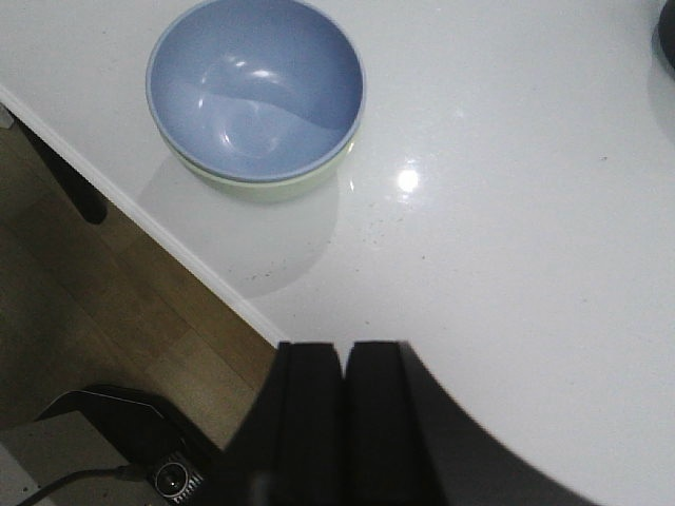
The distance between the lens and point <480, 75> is 0.43 m.
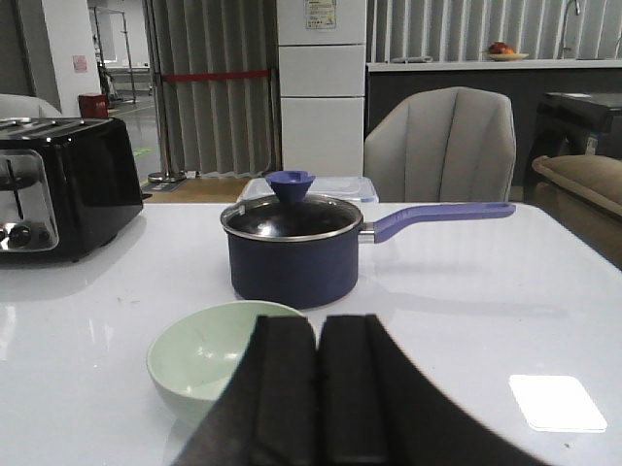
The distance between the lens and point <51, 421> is 0.39 m.
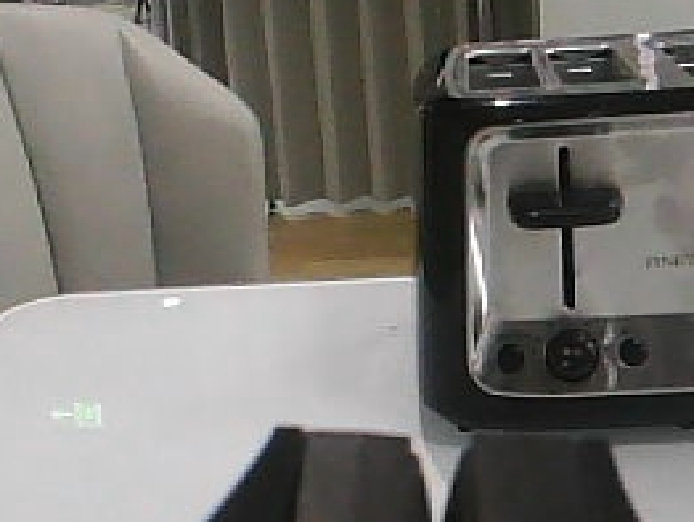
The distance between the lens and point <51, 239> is 1.56 m.
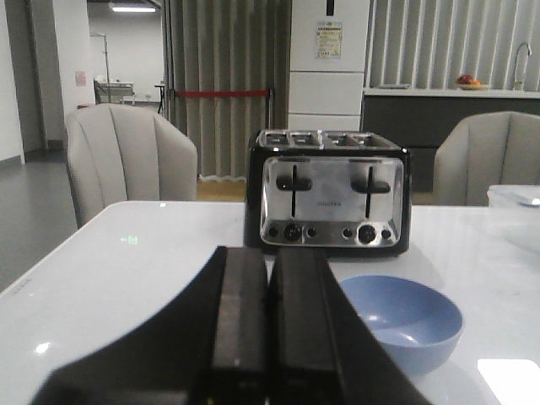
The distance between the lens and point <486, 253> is 0.69 m.
